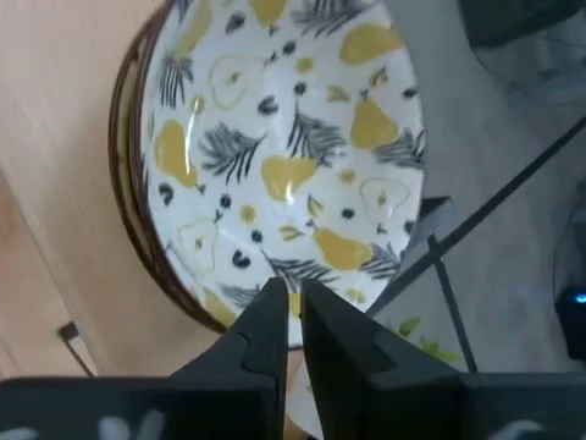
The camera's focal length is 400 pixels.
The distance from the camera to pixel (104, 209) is 5.4 in.
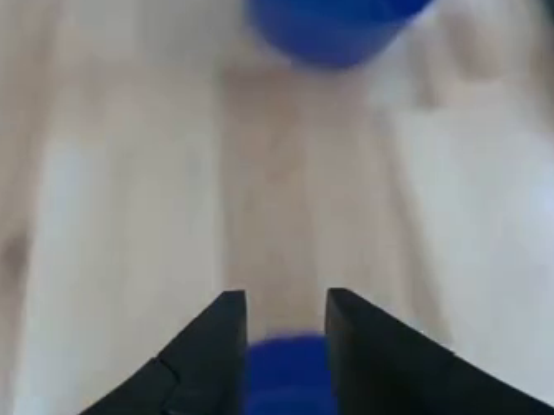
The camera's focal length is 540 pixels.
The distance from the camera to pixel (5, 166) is 10.5 in.
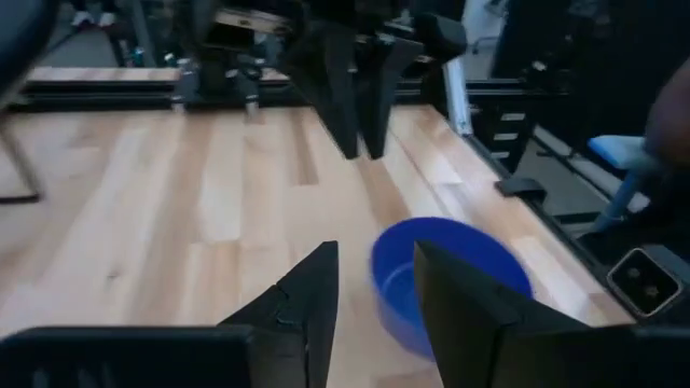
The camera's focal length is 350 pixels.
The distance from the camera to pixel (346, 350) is 10.3 in.
